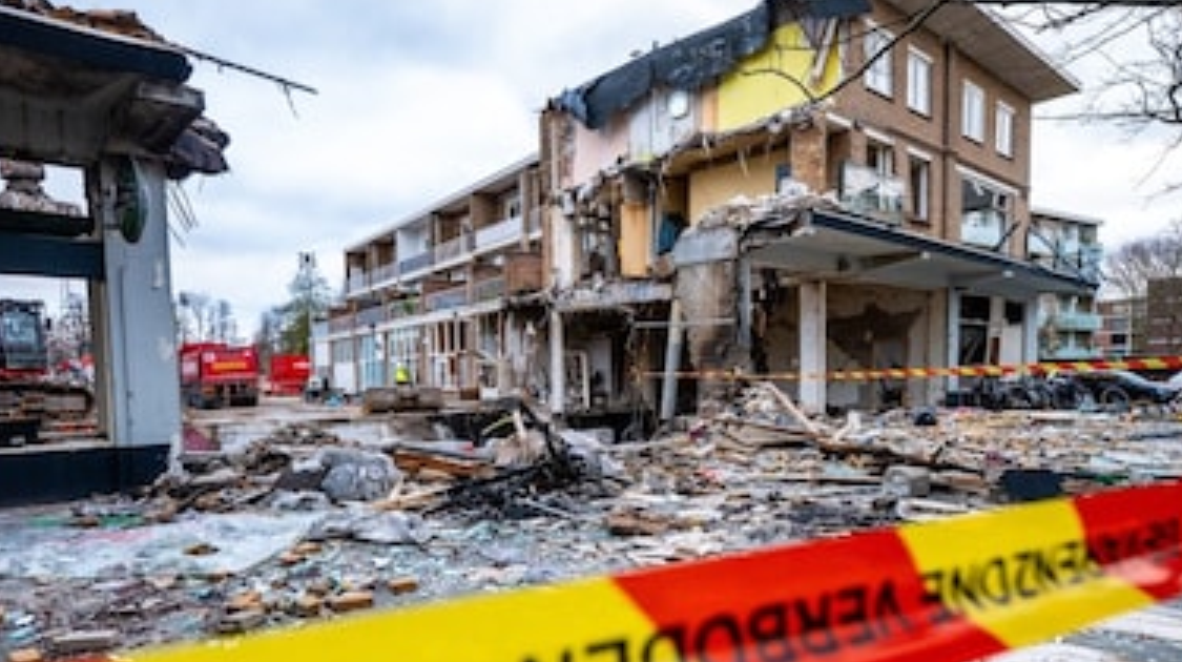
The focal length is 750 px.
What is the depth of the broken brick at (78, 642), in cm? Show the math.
Endpoints: (47, 646), (119, 638)
Actual span ≈ 36.0 cm
Apparent span = √((119 − 47)² + (646 − 638)²) = 72 px
Depth = focal length × actual span / apparent span = 750 × 36.0 / 72 = 375.0 cm
